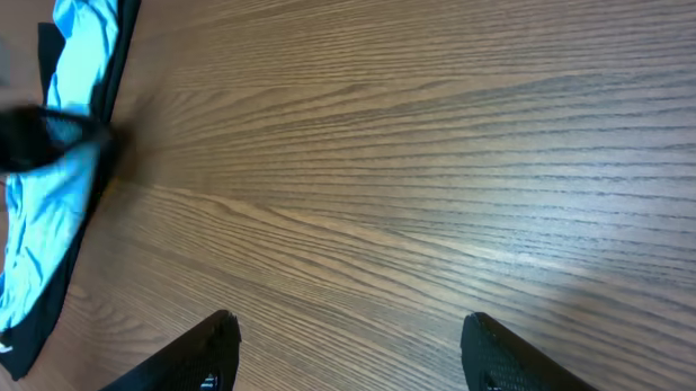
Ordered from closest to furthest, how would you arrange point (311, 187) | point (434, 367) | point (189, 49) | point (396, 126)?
1. point (434, 367)
2. point (396, 126)
3. point (311, 187)
4. point (189, 49)

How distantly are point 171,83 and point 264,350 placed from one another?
1.162 ft

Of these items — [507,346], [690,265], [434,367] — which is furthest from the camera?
[434,367]

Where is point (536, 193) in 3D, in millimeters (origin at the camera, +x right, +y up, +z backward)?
(122, 1, -235)

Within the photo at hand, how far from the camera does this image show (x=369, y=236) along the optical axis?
0.958 feet

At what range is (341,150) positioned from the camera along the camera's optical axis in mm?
319

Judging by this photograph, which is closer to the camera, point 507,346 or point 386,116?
point 507,346

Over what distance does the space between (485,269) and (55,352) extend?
1.997 ft

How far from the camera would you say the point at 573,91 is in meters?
0.23

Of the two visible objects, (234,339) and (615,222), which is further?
(615,222)

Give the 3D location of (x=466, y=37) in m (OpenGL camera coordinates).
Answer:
(0.090, 0.119, -0.275)

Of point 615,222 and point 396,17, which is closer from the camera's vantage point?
point 615,222

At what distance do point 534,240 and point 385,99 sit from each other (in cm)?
15.7

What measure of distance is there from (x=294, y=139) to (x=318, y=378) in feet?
0.69

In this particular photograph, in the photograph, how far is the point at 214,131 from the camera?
0.41 meters

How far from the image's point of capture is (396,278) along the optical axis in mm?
275

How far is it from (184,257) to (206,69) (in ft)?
0.73

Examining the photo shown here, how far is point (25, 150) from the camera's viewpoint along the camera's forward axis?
0.34 m

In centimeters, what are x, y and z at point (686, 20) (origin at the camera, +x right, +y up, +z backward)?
(19.4, 10.0, -20.8)

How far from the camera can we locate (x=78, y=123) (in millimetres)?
410

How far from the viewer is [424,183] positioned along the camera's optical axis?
275 mm

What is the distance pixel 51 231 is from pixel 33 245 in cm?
4.8

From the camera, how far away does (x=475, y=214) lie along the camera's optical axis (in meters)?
0.25
